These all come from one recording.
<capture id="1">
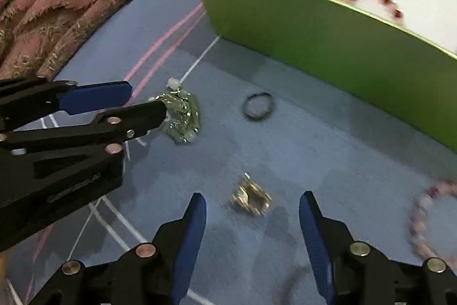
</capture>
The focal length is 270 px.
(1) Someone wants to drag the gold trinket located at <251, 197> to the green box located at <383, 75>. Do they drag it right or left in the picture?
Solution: right
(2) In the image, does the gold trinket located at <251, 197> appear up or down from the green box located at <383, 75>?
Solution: down
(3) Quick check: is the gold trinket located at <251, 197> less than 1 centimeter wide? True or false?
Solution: False.
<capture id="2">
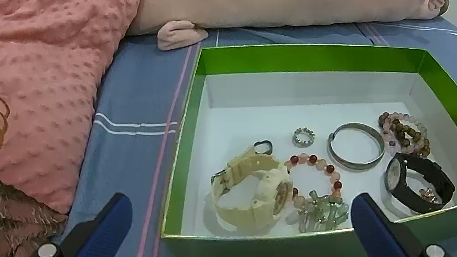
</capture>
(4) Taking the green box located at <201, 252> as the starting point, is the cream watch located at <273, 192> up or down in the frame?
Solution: up
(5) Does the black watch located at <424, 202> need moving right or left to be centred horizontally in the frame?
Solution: left
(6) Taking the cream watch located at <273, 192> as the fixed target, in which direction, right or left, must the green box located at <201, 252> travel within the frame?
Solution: right
